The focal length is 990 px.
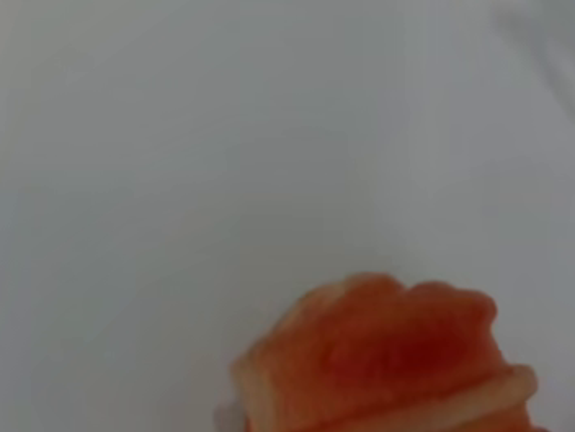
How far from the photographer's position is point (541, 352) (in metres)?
0.242

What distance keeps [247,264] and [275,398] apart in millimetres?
40

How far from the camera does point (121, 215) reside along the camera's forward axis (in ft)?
0.645

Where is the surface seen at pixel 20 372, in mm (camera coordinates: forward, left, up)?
(171, 47, -27)

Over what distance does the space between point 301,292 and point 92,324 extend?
49 millimetres

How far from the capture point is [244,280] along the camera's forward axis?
0.205 meters

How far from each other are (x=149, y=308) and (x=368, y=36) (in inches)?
4.11

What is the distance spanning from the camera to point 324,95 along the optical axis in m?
0.241

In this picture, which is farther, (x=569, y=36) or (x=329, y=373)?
(x=569, y=36)

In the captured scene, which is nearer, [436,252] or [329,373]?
[329,373]

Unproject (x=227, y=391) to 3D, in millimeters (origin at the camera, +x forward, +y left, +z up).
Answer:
(192, 12, -34)

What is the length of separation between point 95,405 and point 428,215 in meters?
0.102

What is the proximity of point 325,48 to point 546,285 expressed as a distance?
8.2cm

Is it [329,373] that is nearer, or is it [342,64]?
[329,373]

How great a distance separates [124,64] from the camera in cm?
21.3

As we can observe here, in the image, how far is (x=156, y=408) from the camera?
0.182 metres

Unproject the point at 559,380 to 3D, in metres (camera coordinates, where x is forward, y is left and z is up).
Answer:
(0.241, -0.066, -0.040)

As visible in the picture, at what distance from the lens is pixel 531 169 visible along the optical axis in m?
0.271

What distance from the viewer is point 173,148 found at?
0.689 ft

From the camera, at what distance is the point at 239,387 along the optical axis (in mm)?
183

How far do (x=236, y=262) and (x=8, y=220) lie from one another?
0.048 meters
